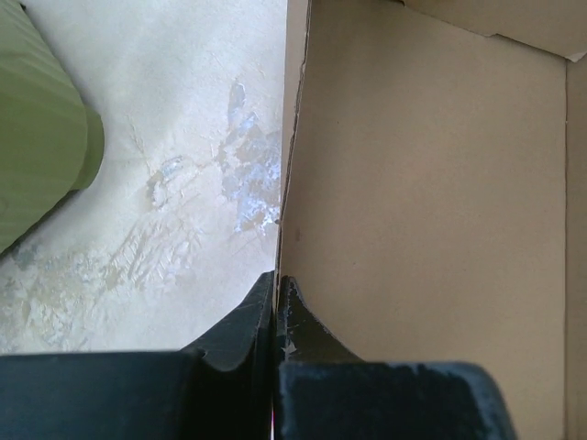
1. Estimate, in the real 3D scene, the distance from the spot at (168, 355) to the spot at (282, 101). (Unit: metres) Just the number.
0.260
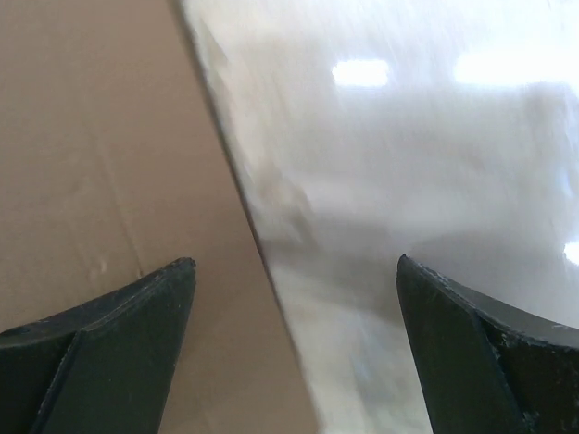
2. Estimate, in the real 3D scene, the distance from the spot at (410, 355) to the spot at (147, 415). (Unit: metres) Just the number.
0.109
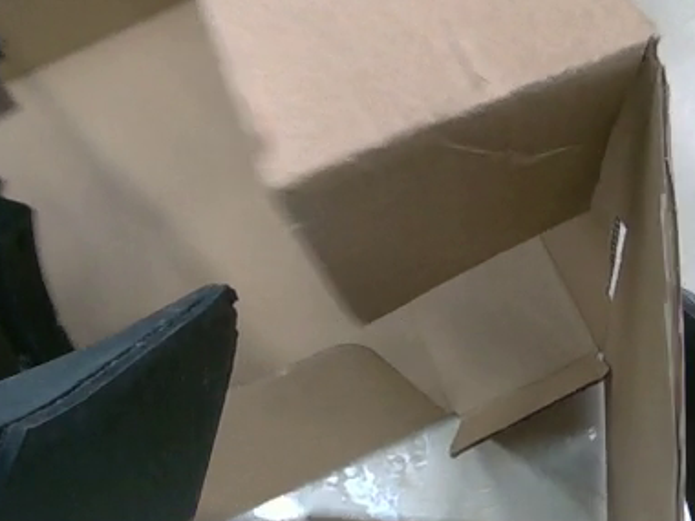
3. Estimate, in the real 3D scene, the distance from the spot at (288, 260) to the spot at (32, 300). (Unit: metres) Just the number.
0.102
